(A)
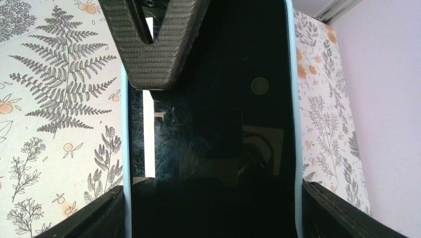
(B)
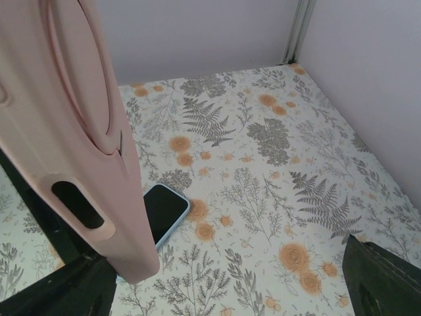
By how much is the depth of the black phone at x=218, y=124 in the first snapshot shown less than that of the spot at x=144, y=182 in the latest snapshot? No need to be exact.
41 centimeters
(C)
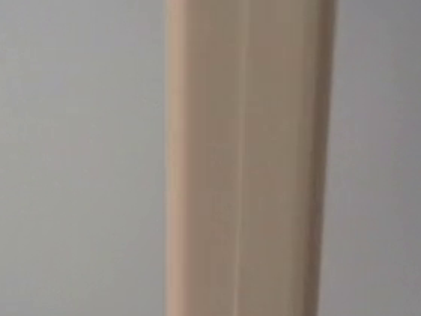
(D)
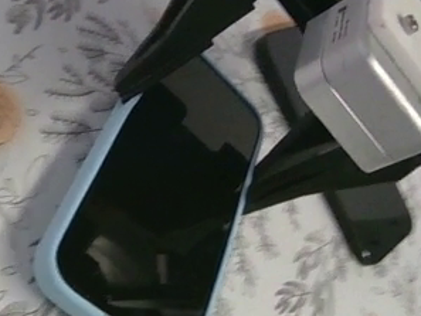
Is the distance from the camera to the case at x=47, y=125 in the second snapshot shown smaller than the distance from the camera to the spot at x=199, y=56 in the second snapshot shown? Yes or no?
Yes
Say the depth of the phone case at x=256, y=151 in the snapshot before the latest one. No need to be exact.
5 centimeters
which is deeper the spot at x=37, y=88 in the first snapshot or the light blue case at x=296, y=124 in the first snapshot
The spot at x=37, y=88 in the first snapshot
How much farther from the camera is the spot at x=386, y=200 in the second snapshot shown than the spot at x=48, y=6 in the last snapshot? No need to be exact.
23 centimeters
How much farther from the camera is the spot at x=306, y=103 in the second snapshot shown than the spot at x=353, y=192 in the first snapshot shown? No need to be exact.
27 centimeters
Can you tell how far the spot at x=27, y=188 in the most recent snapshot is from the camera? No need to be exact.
23 centimeters
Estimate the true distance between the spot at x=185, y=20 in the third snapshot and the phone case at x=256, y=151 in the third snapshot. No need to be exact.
1 centimeter
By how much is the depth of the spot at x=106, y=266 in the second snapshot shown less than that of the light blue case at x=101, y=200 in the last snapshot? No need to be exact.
14 centimeters
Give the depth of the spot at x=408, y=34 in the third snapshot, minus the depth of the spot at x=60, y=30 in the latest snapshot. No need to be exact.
21 centimeters
